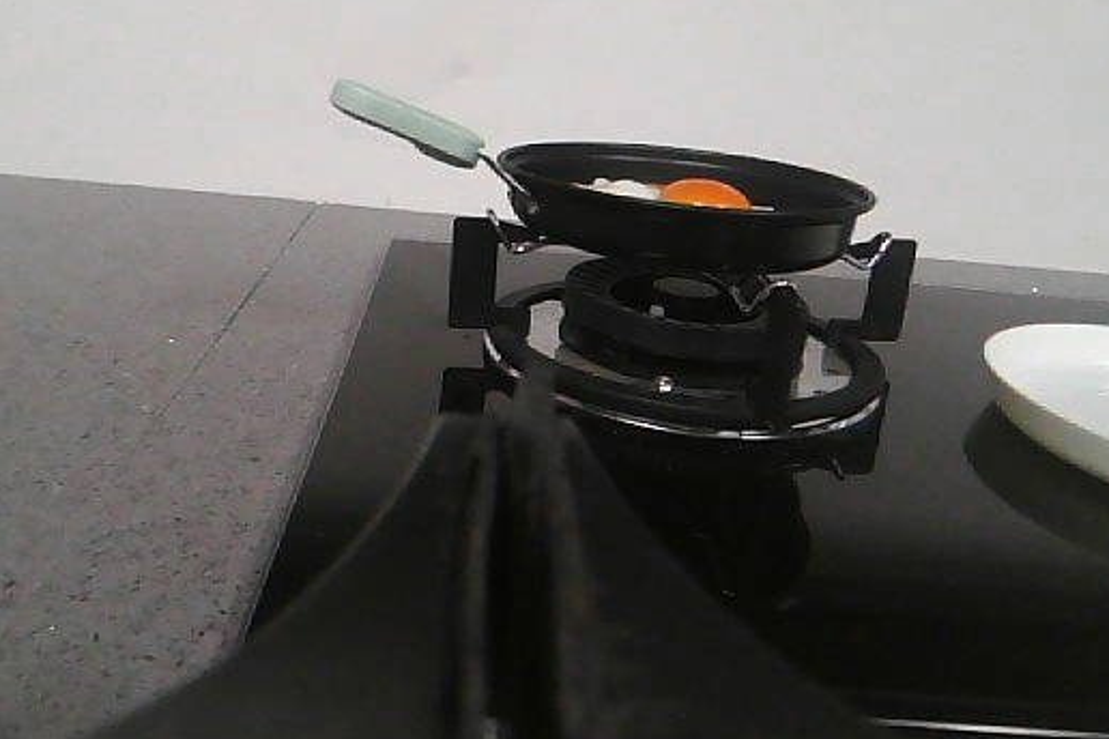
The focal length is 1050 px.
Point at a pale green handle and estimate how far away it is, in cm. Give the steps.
Pixel: (407, 123)
Opposite edges: (333, 85), (479, 158)
Size in pixels = √((479 − 333)² + (158 − 85)²) = 163 px
Physical size ≈ 6.4 cm
Distance from the camera = focal length × physical size ÷ size in pixels = 1050 × 6.4 ÷ 163 = 41.2 cm
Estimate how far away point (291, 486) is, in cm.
34.7
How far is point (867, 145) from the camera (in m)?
0.74
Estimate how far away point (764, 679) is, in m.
0.07
